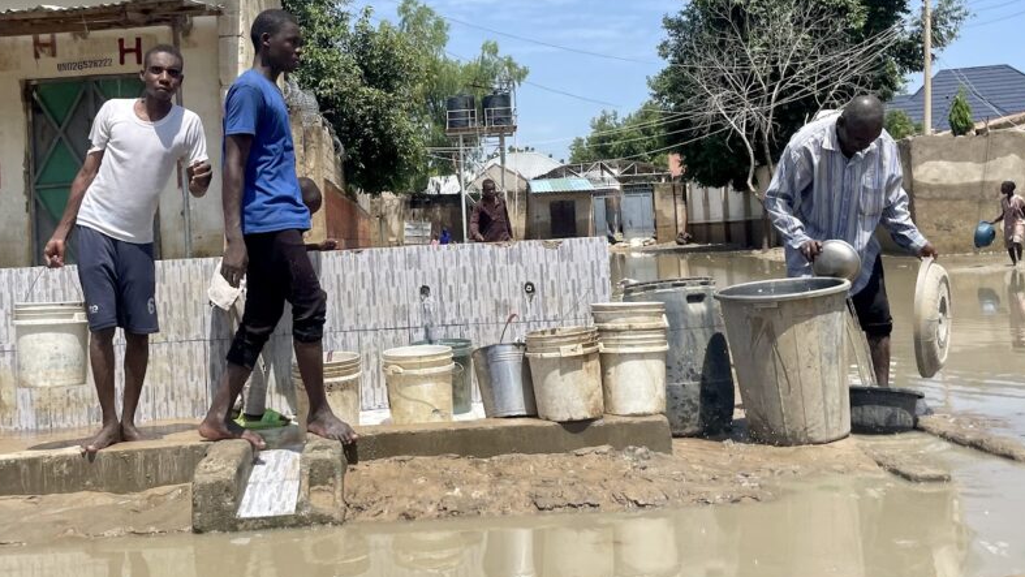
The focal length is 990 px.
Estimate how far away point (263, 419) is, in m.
4.850
